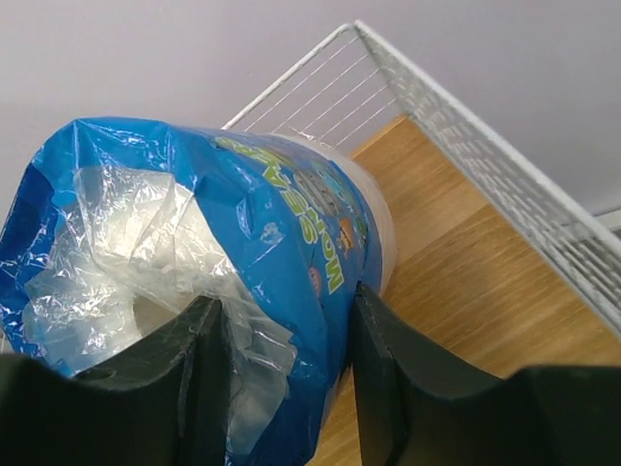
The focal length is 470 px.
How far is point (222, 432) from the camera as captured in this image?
10.4cm

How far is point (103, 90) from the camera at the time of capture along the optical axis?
1.470 feet

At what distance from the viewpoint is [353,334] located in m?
0.127

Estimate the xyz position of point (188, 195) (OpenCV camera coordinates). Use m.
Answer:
(-0.027, -0.008, 0.103)

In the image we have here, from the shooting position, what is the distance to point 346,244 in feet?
0.437

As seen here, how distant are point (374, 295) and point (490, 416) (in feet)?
0.284

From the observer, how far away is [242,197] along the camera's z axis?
10.5cm

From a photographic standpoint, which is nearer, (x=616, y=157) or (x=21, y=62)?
(x=21, y=62)

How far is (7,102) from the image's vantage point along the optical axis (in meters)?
0.457

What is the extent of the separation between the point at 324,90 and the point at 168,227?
0.348 meters

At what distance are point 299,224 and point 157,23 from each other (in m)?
0.360

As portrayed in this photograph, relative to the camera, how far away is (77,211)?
4.54 inches

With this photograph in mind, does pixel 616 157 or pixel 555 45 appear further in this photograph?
pixel 616 157

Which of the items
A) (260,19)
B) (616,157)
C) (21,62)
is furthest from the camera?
(616,157)

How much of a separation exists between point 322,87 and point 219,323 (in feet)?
1.157

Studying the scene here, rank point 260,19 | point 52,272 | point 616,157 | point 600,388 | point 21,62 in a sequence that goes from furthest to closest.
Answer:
point 616,157, point 21,62, point 260,19, point 52,272, point 600,388

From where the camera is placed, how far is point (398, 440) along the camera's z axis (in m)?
0.069

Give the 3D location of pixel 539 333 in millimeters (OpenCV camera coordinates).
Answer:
(90, 40, 183)

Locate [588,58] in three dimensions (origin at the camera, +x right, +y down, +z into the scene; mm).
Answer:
(255, -160, 427)

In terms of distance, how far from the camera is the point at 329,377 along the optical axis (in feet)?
0.363

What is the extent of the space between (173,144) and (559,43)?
42.9 cm

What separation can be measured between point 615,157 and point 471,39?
25.9 cm

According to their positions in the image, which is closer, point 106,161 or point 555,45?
point 106,161
